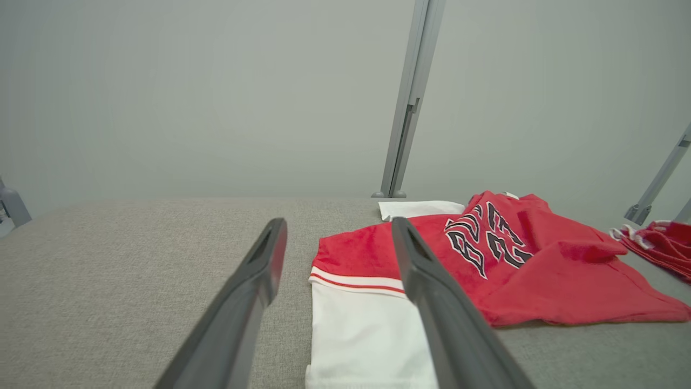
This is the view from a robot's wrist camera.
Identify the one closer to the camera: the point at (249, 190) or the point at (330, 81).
point at (330, 81)
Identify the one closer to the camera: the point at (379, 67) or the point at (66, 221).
point at (66, 221)
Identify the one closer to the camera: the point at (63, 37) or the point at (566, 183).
point at (63, 37)
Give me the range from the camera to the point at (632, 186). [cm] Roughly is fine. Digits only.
91
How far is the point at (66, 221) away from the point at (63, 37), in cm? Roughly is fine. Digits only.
42
